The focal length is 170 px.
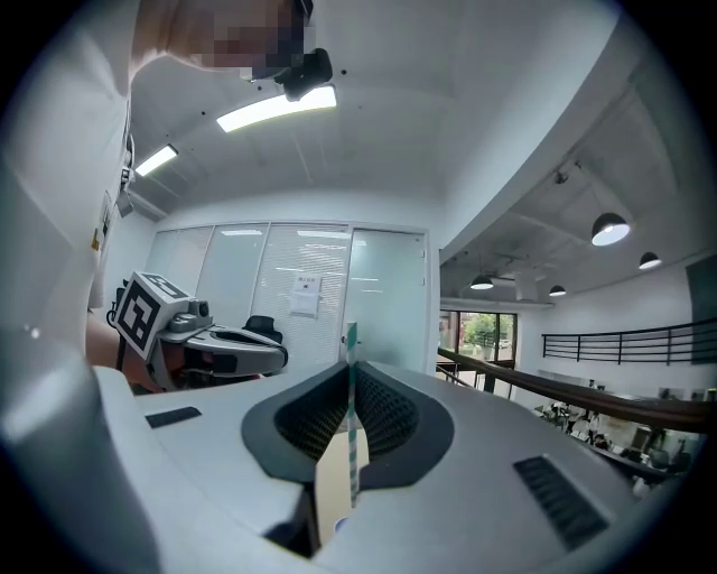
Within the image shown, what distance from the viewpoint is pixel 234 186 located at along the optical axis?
2.392m

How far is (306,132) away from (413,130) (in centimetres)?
150.7

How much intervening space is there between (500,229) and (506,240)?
0.531 meters

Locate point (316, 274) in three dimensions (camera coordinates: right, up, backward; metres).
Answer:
(-0.458, 0.115, -1.937)

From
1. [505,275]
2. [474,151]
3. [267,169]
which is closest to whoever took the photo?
[474,151]

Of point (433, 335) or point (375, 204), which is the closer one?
point (433, 335)

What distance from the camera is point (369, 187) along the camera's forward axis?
213.2cm

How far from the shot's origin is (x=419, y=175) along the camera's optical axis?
2.111 metres

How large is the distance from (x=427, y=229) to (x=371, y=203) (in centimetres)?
78.3

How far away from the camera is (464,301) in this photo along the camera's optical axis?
417.4 centimetres

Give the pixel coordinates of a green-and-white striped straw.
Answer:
(352, 448)

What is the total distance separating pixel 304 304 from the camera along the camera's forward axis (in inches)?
73.81

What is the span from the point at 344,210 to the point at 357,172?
0.708 m

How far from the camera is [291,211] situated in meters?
2.148

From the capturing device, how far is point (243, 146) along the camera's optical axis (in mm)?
2021

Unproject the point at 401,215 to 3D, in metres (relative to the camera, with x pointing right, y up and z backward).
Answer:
(0.571, 0.854, -2.003)

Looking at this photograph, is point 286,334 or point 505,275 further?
point 505,275

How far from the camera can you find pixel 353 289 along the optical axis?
1892 mm
